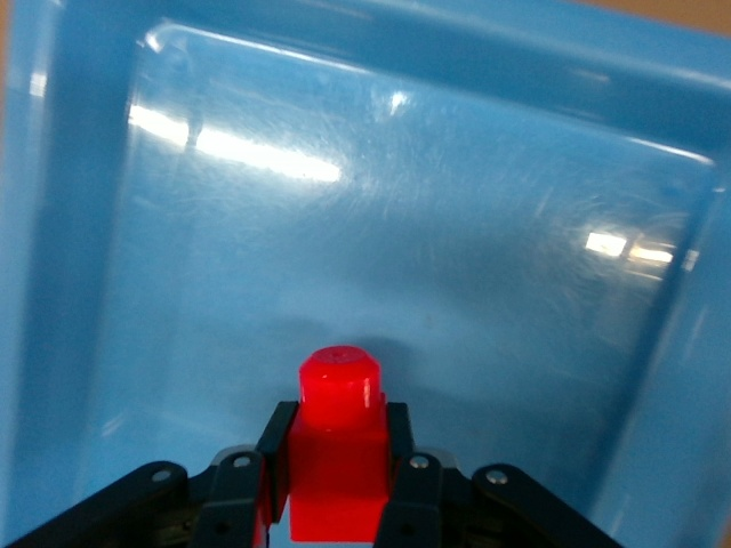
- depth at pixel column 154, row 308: 7 inches
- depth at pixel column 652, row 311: 7 inches
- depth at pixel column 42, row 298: 6 inches
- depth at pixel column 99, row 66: 6 inches
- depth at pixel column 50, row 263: 6 inches
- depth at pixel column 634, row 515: 7 inches
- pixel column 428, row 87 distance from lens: 6 inches
